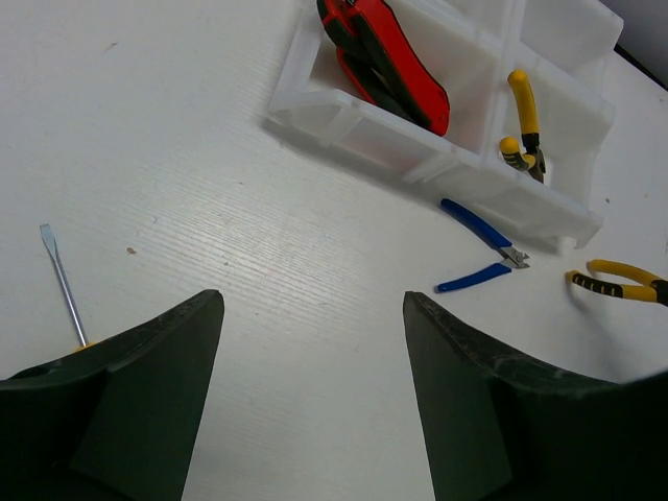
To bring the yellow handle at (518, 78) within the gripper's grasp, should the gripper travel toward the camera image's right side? Yes.
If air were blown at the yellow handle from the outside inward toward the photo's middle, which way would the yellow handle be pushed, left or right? Left.
